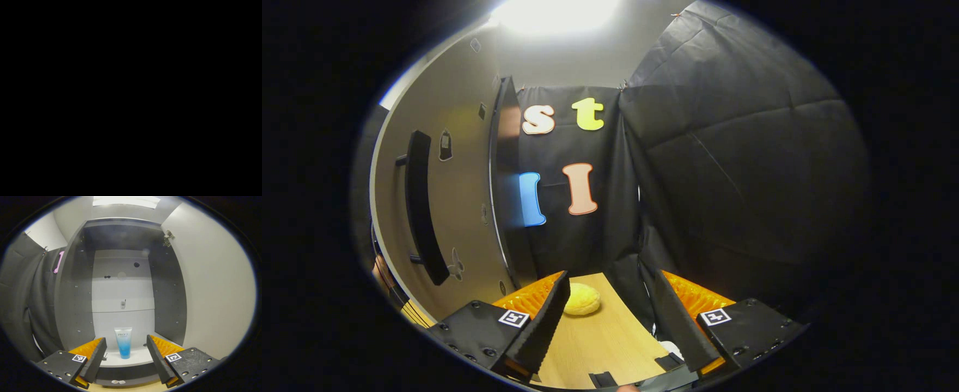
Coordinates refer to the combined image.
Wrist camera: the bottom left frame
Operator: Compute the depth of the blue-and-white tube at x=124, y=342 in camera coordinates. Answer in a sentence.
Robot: The depth of the blue-and-white tube at x=124, y=342 is 225 millimetres.
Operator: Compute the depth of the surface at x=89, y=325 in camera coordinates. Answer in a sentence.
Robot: The depth of the surface at x=89, y=325 is 366 millimetres.
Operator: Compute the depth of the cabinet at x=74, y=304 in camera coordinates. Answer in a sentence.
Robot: The depth of the cabinet at x=74, y=304 is 235 millimetres.
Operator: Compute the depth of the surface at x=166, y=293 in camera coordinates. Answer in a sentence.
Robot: The depth of the surface at x=166, y=293 is 385 millimetres.
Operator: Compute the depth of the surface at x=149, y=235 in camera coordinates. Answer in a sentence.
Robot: The depth of the surface at x=149, y=235 is 355 millimetres.
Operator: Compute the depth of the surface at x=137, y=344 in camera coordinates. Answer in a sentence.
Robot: The depth of the surface at x=137, y=344 is 345 millimetres.
